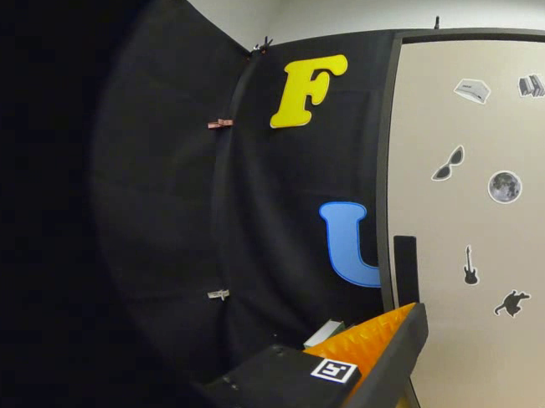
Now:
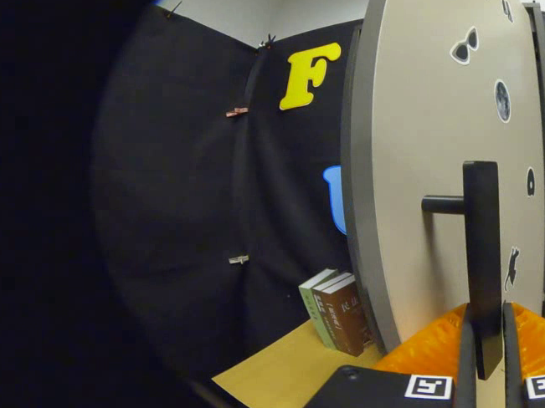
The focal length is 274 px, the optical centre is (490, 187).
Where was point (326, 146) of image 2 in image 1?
[323, 177]
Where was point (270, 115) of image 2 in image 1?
[258, 133]
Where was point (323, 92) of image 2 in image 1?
[323, 112]
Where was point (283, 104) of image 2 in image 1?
[274, 122]
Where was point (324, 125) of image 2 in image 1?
[319, 151]
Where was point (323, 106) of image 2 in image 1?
[321, 129]
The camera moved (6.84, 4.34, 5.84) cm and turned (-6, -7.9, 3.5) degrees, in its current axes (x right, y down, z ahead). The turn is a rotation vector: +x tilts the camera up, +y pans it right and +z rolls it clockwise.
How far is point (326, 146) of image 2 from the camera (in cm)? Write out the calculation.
Match in image 1: (323, 177)
Lens distortion: too large to triangulate
Depth by eye: about 74.6 cm
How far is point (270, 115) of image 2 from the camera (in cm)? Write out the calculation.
Match in image 1: (258, 133)
Lens distortion: too large to triangulate
Depth by eye: about 73.6 cm
